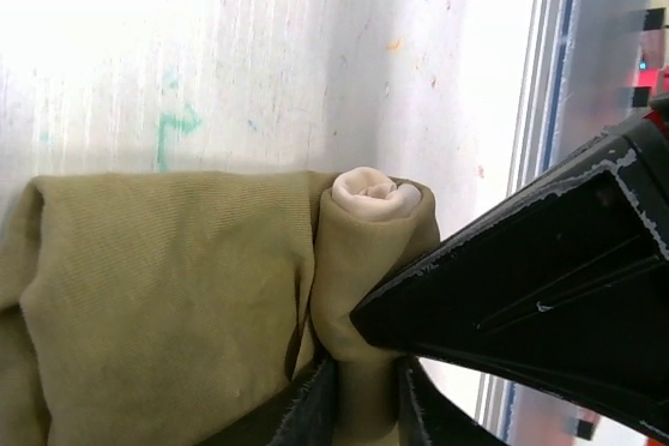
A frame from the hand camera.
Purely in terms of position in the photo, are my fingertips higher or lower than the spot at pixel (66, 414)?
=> Higher
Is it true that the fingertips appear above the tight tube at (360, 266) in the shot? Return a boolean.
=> False
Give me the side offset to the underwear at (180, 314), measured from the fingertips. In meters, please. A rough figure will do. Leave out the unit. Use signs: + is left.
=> 0.04
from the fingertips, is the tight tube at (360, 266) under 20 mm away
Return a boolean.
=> False
